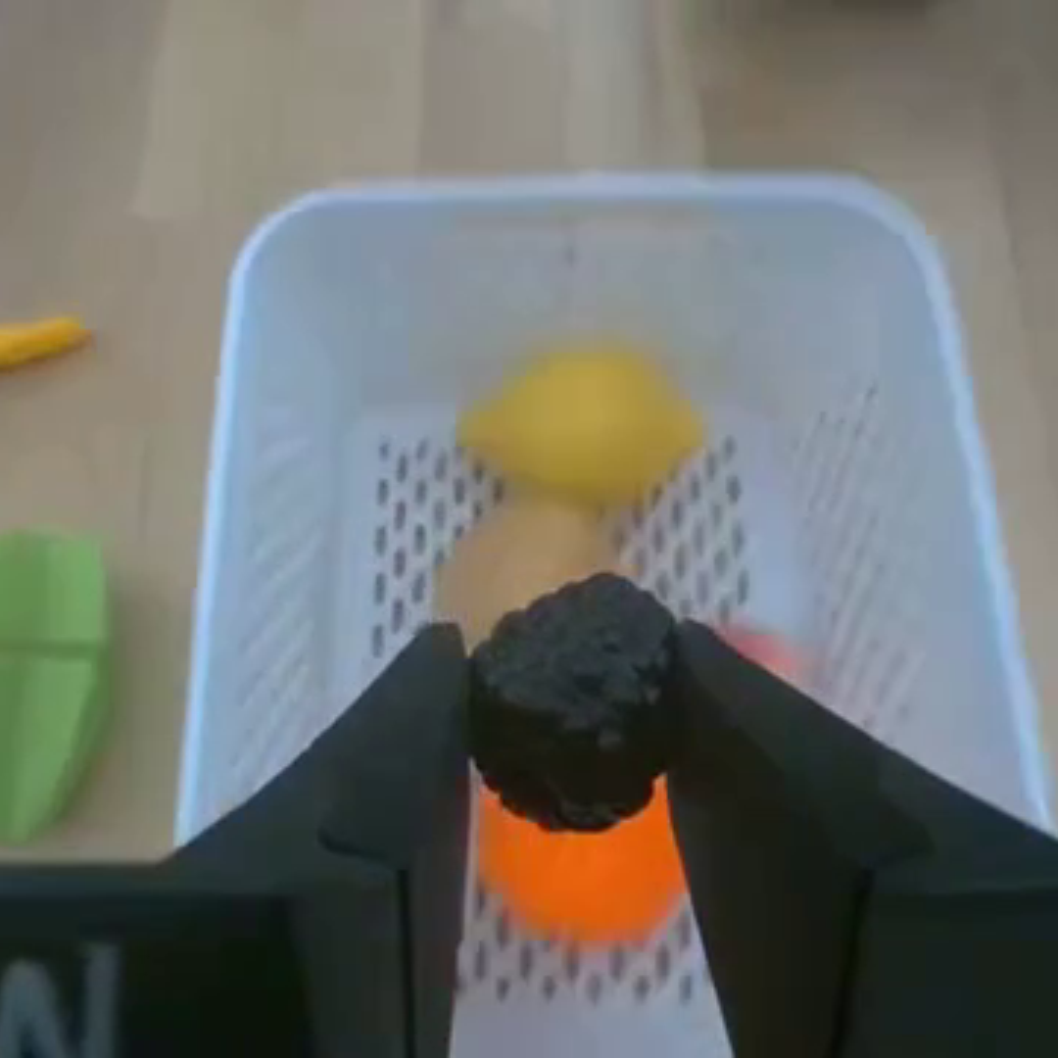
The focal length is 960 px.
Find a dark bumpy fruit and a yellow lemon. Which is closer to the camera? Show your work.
Dark bumpy fruit: pixel (568, 709), depth ≈ 9.3 cm
Yellow lemon: pixel (583, 430), depth ≈ 24.2 cm
Comparison: 9.3 < 24.2
Closer to the camera: dark bumpy fruit
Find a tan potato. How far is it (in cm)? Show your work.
Pixel: (536, 545)
Edges: (436, 602), (593, 515)
Size in the image = sqrt((593 - 436)^2 + (602 - 515)^2) = 179 px
Actual size ≈ 4.5 cm
Depth = focal length * actual size / size in the image = 960 * 4.5 / 179 = 24.1 cm
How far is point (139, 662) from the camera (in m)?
0.268
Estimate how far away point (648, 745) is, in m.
0.095
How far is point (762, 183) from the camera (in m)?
0.212
